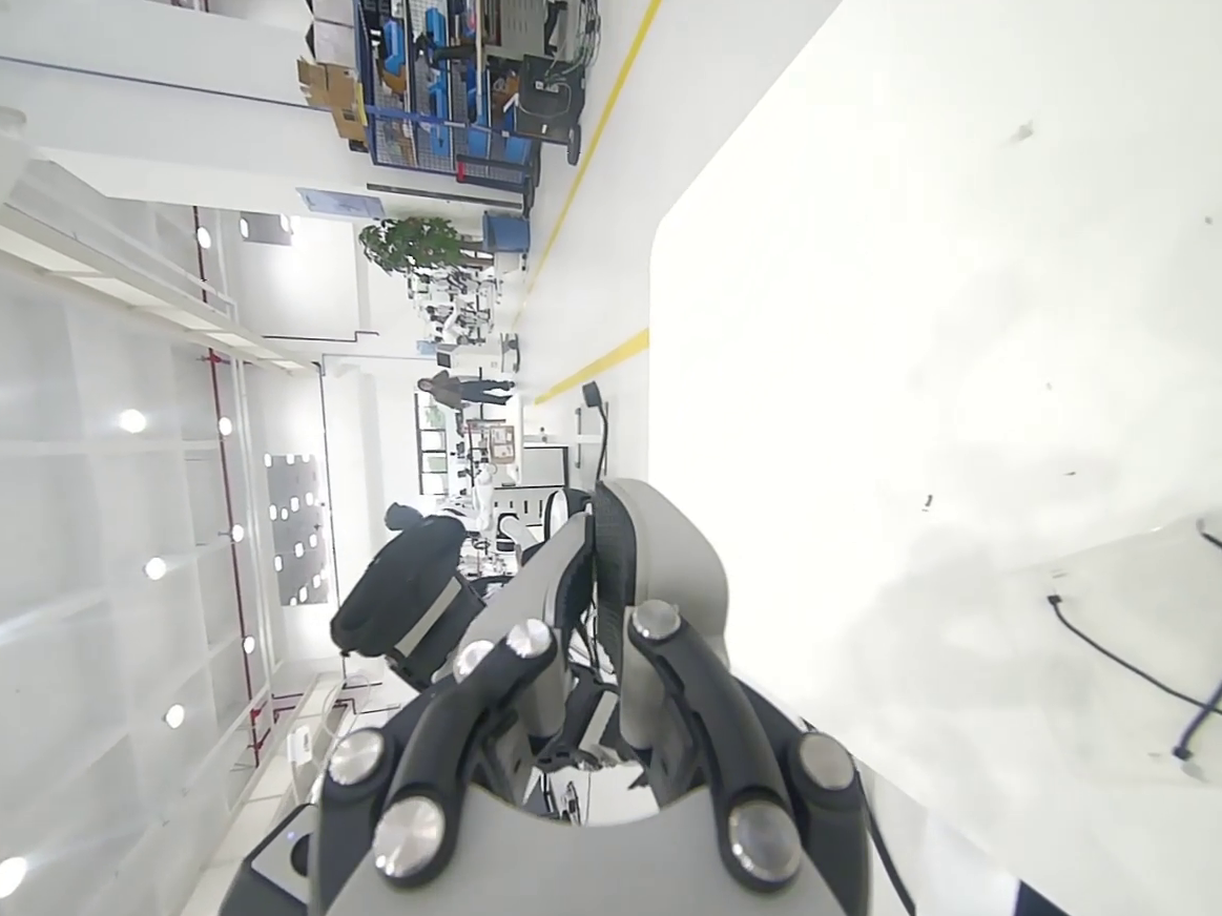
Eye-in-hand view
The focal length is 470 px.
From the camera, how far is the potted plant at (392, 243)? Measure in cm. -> Approximately 492.4 cm.
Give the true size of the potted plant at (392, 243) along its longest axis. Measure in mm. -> Approximately 1030 mm.
